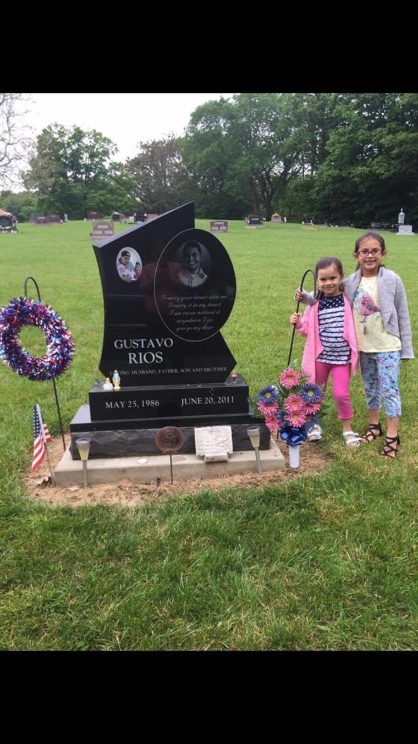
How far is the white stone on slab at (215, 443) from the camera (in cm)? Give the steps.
Endpoints: (194, 441), (232, 441)
Real size ≈ 29.1 cm
Size in pixels = 232 − 194 = 38 px
Focal length ≈ 470 px
Distance = focal length × real size ÷ size in pixels = 470 × 29.1 ÷ 38 = 359.9 cm
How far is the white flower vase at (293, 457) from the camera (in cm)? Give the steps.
Endpoints: (294, 445), (294, 469)
Real size ≈ 18.3 cm
Size in pixels = 469 − 445 = 24 px
Distance = focal length × real size ÷ size in pixels = 470 × 18.3 ÷ 24 = 358.4 cm
